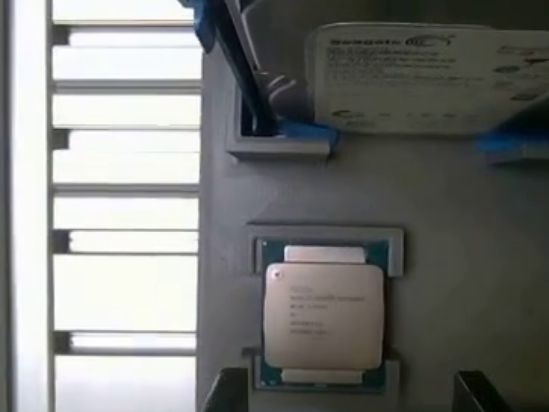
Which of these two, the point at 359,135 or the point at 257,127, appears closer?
the point at 257,127

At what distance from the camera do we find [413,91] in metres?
0.148

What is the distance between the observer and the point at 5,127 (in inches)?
9.44

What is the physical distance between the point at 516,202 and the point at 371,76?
111 millimetres

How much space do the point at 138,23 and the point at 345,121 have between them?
96 millimetres

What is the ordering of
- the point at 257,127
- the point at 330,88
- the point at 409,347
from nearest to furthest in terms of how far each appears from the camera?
the point at 330,88, the point at 257,127, the point at 409,347

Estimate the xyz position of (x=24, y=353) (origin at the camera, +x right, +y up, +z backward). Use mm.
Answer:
(-98, -58, -237)

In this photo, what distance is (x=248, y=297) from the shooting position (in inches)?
8.78

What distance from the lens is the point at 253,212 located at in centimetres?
22.3

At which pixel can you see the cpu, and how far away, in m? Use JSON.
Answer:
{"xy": [325, 314], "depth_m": 0.208}

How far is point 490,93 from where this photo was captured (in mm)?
146

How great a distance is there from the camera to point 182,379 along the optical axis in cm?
23.2

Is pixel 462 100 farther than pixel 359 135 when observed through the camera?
No

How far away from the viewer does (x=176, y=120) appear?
0.761ft

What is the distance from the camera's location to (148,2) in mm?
233

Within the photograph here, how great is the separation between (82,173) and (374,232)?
115 mm

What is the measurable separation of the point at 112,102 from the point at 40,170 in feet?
0.128

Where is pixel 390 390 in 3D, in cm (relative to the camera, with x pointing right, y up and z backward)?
(4.2, -6.6, -20.9)
